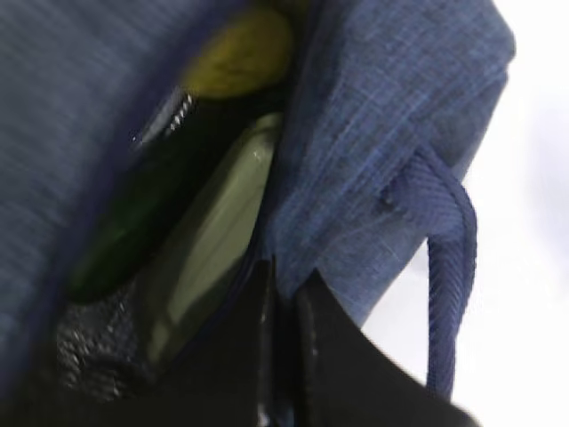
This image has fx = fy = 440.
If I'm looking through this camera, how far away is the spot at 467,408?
around 0.271 meters
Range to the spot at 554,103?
around 0.309 meters
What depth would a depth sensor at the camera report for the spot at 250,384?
around 0.065 meters
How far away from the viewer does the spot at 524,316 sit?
around 0.278 meters
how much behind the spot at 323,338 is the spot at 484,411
around 0.190 meters
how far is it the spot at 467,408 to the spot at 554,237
around 0.123 meters
